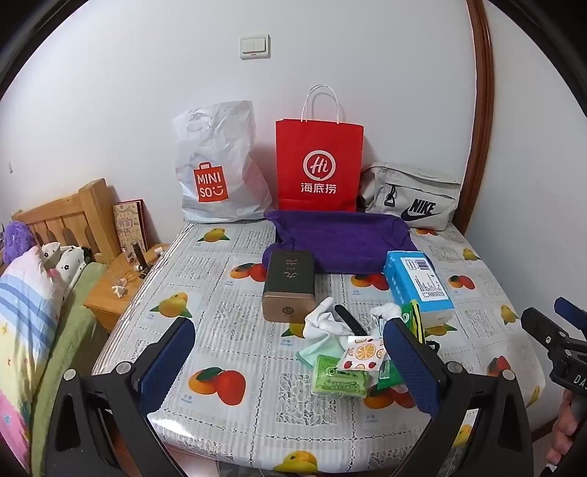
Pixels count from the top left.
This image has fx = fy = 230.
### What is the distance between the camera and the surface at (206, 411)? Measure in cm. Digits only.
23.2

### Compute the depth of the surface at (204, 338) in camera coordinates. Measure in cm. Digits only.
32.8

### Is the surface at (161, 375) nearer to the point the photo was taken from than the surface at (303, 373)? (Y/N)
Y

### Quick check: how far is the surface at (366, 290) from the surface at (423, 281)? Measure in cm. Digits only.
11.6

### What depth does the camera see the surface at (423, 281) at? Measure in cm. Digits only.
35.4

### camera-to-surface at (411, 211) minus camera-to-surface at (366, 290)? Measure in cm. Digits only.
16.5

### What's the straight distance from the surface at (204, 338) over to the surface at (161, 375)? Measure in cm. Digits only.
28.6

